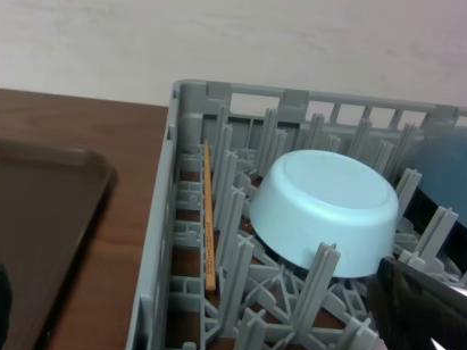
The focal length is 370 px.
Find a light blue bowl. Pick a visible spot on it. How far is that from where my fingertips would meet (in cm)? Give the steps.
Where the fingertips would meet: pixel (183, 292), depth ≈ 9.5 cm
Light blue bowl: pixel (325, 200), depth ≈ 26.2 cm
Forward = object depth - fingertip depth = 26.2 - 9.5 = 16.7 cm
Right of the fingertips ≈ 10.1 cm
Down from the fingertips ≈ -0.4 cm
Straight-line distance = √(forward² + right² + down²) = √(16.7² + 10.1² + (-0.4)²) = 19.5 cm
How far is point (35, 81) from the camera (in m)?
0.614
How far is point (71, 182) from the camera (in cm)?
40.9
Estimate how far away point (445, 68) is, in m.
0.555
